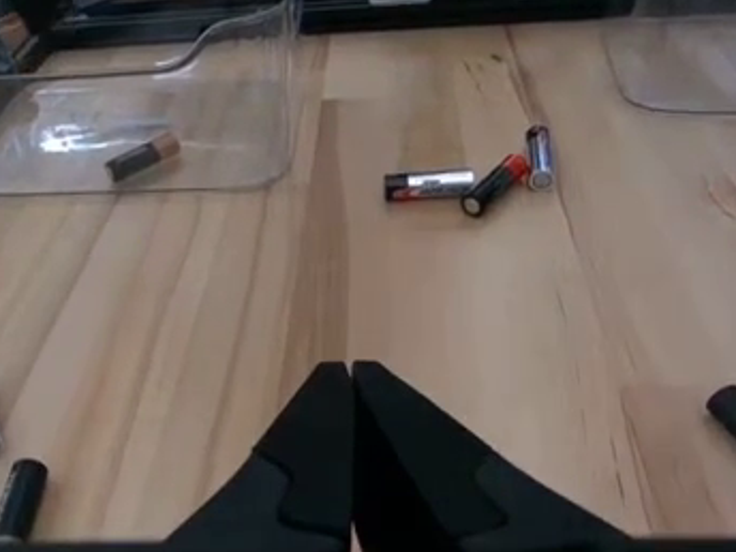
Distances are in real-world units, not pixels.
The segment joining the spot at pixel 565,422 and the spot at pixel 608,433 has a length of 0.6 inches.
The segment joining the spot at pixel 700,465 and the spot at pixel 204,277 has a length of 9.0 inches.
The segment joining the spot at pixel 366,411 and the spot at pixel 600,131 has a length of 15.6 inches.
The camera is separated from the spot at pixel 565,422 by 11.0 inches.
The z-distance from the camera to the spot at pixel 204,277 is 13.7 inches.
